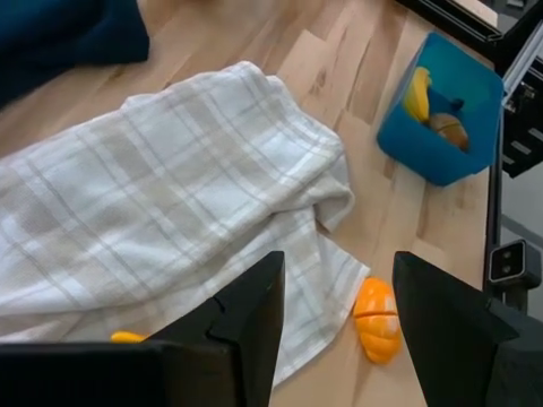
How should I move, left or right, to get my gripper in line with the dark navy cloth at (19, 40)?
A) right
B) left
B) left
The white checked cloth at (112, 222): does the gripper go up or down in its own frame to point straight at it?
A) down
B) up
A) down
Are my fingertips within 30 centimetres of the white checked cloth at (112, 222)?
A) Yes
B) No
A) Yes
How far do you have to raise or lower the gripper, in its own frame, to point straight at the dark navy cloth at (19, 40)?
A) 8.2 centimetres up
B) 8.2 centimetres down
A) 8.2 centimetres up
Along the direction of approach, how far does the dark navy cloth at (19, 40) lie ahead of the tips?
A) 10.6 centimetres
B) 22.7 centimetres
B) 22.7 centimetres
